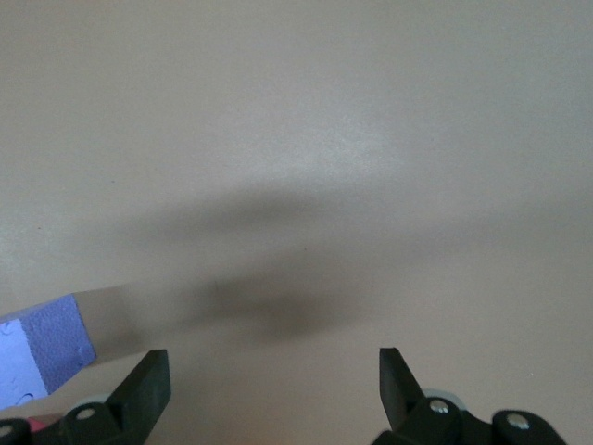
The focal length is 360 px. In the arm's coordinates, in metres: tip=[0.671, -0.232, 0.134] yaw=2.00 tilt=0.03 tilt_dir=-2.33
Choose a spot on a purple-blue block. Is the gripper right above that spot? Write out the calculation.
Purple-blue block: pixel (46, 347)
Where the gripper would land: (285, 279)
Error right in the picture ≈ -0.175 m
Error up in the picture ≈ -0.037 m
Picture right, in the arm's axes = (cos(yaw), sin(yaw)) = (cos(2.00), sin(2.00)) = (-0.416, 0.909)
Picture up, in the arm's axes = (-sin(yaw), cos(yaw)) = (-0.909, -0.416)
Move = error right · picture right + error up · picture up = -0.175 · (-0.416, 0.909) + (-0.037) · (-0.909, -0.416) = (0.106, -0.144) m
New position = tip + move = (0.671, -0.232) + (0.106, -0.144) = (0.777, -0.376) m
Length of the move = √(0.106² + (-0.144)²) = 0.179 m
Lined up (within 0.02 m)? 0.179 ≥ 0.02, so no
